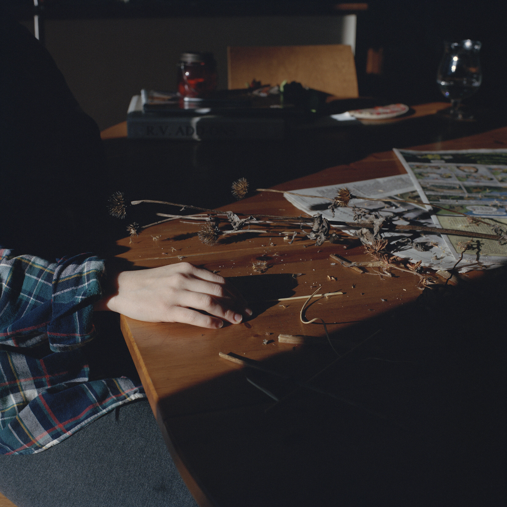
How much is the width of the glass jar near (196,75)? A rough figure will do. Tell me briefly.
Maybe 8 cm.
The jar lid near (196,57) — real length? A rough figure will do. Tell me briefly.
About 7 cm.
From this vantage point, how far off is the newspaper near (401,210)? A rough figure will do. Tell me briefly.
About 94 cm from the camera.
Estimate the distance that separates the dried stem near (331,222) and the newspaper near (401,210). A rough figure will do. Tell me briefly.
Around 17 cm.
